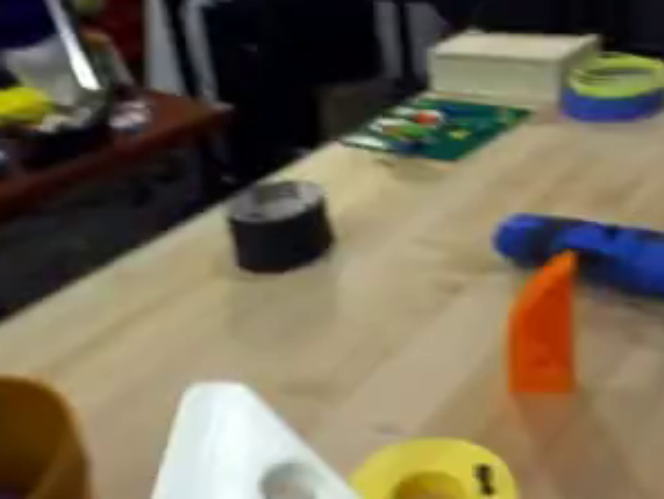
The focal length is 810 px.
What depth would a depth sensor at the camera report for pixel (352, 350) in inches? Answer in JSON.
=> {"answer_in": 22.1}
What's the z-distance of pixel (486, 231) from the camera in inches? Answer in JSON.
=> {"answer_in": 27.2}
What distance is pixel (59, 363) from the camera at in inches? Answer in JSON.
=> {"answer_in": 23.8}
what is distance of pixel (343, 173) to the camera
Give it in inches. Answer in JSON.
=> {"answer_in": 33.8}
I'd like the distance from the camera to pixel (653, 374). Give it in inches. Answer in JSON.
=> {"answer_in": 19.1}
